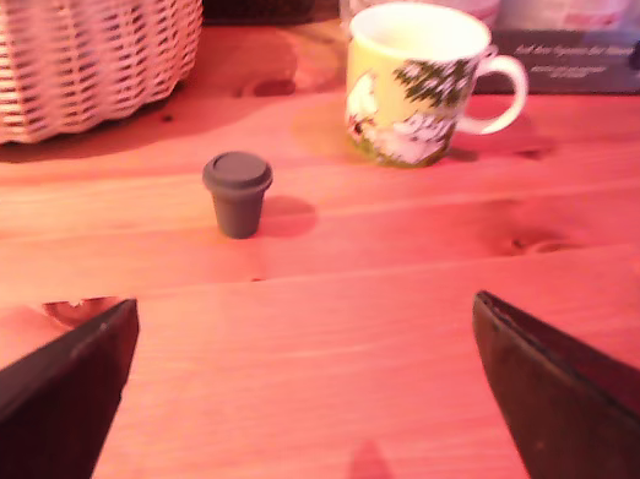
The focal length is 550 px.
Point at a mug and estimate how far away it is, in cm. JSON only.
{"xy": [415, 83], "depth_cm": 31.3}
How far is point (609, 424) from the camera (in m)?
0.079
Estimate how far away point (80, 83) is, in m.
0.330
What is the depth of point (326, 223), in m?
0.311
